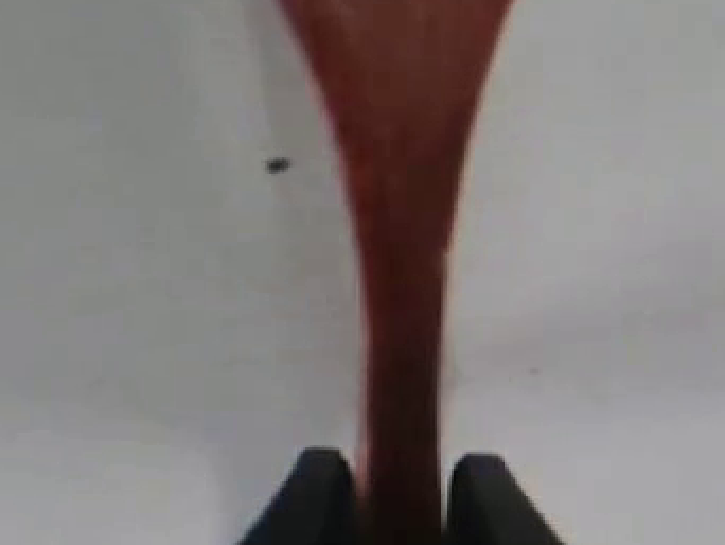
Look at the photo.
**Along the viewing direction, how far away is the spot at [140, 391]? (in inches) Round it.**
About 5 inches.

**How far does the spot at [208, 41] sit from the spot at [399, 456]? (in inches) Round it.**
About 2 inches.

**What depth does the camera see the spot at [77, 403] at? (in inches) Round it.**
About 5 inches.

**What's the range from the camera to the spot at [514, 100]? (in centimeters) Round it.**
About 10 centimeters.

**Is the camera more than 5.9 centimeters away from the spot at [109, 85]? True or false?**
True.

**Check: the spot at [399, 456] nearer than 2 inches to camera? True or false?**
False.

